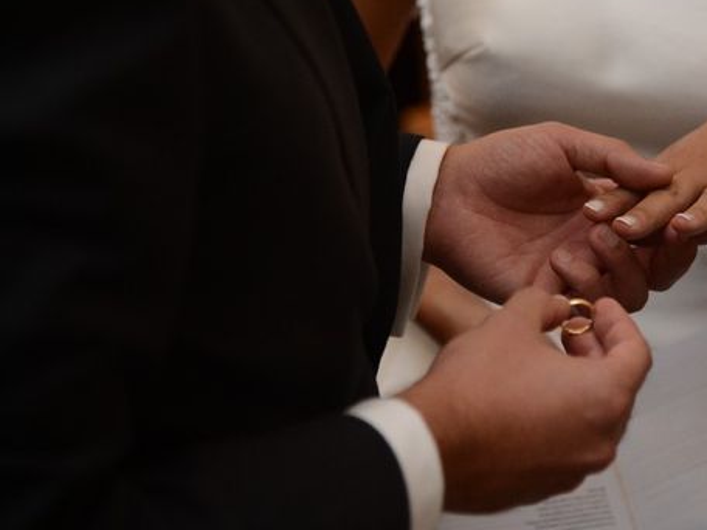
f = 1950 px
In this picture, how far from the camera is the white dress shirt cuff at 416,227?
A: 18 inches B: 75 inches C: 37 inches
C
